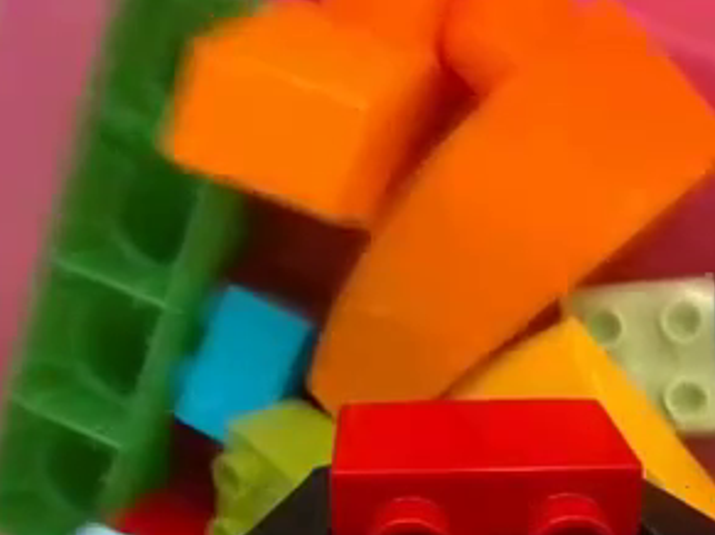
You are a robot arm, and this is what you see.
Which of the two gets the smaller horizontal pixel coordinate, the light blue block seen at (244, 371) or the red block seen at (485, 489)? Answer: the light blue block
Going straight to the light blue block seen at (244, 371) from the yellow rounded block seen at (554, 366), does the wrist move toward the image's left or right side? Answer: left
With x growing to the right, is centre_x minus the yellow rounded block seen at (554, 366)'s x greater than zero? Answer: no
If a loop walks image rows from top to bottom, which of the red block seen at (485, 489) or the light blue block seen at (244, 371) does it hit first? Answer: the light blue block
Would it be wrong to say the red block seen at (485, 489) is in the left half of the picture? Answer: yes
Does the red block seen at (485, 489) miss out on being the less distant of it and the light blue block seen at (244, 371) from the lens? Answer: no
